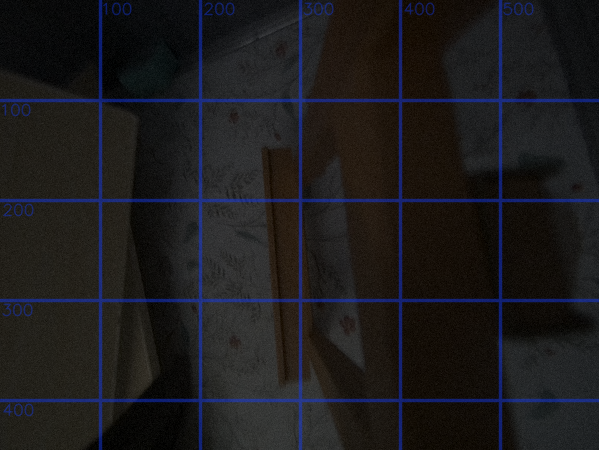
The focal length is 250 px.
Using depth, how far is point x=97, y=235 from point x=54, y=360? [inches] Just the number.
3.6

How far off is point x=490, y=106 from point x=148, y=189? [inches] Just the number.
15.4

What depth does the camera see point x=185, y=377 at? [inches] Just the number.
3.1

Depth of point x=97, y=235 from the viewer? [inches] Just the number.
7.7

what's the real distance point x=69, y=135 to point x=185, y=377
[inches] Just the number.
7.8

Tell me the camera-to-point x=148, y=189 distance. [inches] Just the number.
13.0

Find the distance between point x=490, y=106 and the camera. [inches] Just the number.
9.1

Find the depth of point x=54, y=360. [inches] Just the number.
7.1

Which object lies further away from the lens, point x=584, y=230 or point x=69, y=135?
point x=584, y=230

